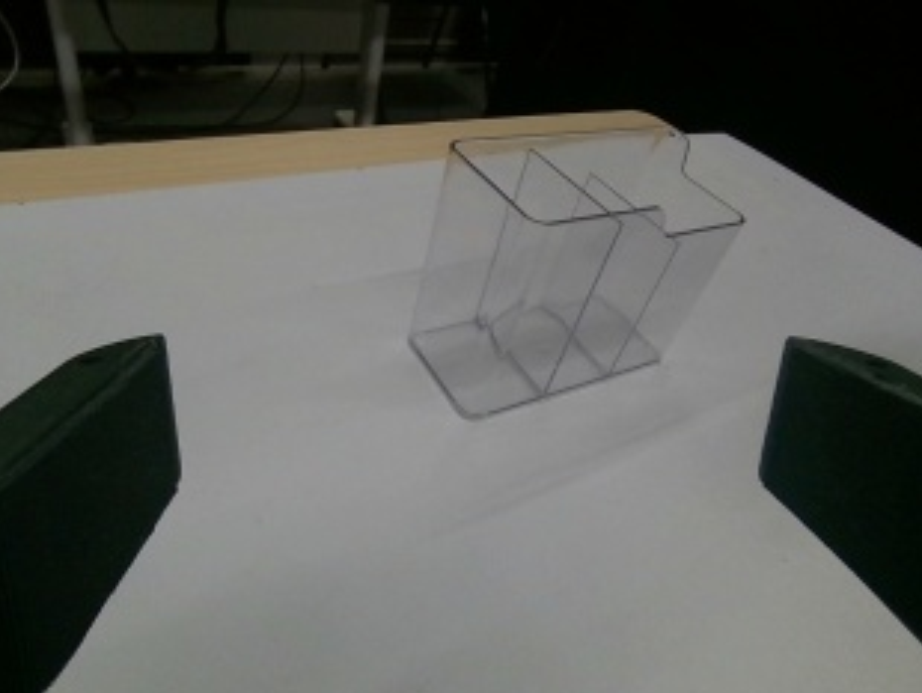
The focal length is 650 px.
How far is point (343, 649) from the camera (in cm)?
20.2
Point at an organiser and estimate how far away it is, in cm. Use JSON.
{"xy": [584, 236], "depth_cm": 22.9}
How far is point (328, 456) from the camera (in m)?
0.255
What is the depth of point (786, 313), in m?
0.398
